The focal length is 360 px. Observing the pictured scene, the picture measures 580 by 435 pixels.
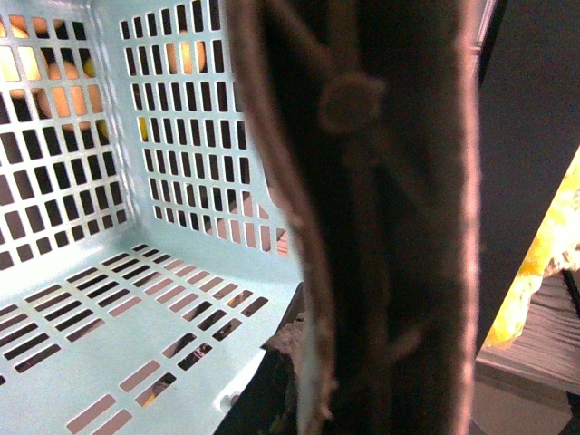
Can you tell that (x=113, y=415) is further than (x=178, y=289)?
No

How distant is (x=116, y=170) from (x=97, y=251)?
0.241 feet

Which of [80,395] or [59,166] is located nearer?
[80,395]

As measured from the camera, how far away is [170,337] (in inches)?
9.45

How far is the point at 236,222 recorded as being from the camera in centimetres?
30.2

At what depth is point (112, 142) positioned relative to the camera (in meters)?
0.305

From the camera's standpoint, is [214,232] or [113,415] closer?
[113,415]

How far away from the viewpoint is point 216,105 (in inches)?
10.48

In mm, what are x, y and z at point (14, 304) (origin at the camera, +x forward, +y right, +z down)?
(270, -207, 62)

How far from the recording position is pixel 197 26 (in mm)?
252

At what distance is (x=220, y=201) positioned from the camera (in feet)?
0.985

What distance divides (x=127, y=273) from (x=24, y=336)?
0.081m

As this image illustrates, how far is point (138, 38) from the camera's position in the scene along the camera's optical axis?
26.9 centimetres

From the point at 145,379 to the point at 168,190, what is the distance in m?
0.164

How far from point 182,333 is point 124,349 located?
3.7 centimetres

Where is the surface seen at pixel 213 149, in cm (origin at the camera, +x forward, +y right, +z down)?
(28.2, -5.9, -5.7)

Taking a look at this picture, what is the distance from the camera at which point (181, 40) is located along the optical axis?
25.6 centimetres
